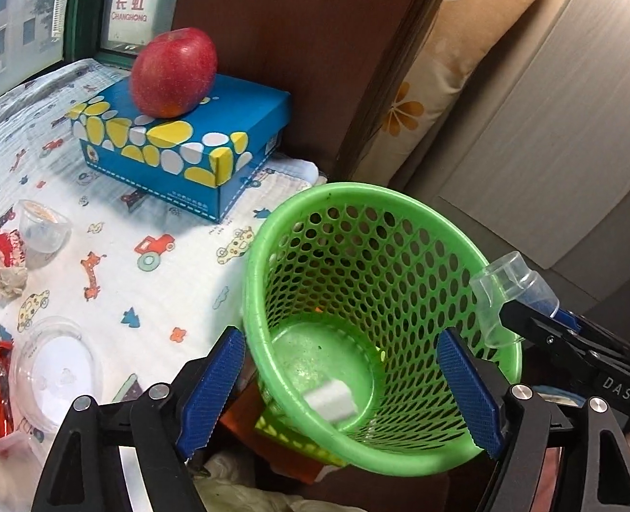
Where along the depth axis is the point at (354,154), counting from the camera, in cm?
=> 39.0
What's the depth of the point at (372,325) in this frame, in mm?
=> 436
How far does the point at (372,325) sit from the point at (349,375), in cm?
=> 8.5
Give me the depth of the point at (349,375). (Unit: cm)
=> 42.2
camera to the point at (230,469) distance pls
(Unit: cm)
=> 41.3
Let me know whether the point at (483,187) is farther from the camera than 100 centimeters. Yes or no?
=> No.
